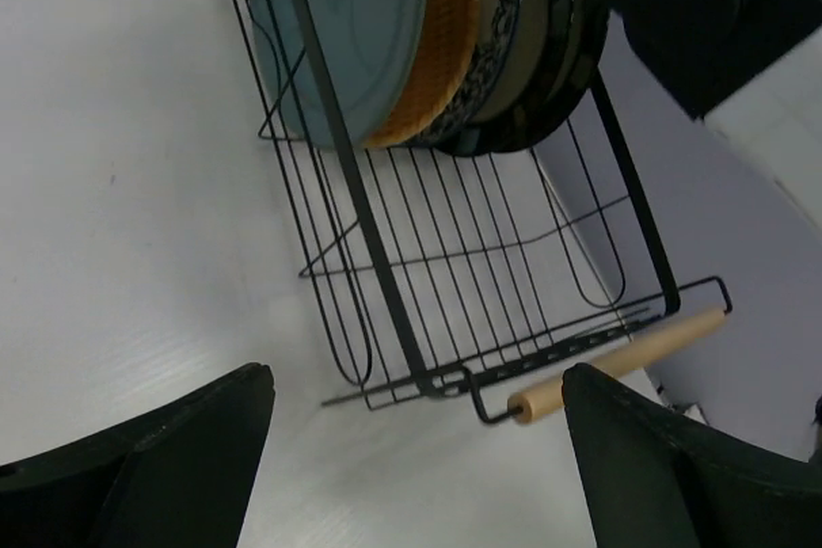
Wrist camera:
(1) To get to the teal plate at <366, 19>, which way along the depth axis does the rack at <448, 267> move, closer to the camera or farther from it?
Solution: Closer
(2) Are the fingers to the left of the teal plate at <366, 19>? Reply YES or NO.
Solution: NO
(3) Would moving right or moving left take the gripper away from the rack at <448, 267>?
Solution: Left
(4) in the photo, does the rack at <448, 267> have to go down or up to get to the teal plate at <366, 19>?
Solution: Up
